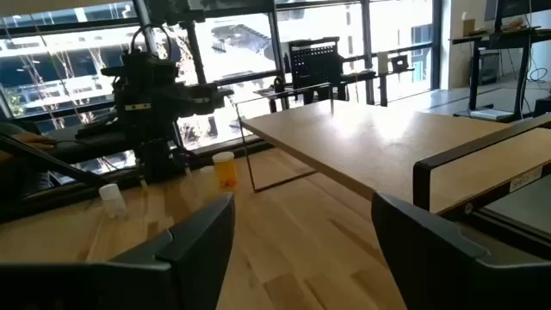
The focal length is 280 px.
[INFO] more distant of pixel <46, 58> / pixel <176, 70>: pixel <46, 58>
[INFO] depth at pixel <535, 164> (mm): 200
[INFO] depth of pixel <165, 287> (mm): 54
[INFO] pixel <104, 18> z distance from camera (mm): 2993
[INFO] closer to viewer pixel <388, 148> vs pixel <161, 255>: pixel <161, 255>
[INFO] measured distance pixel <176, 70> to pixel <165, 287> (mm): 582
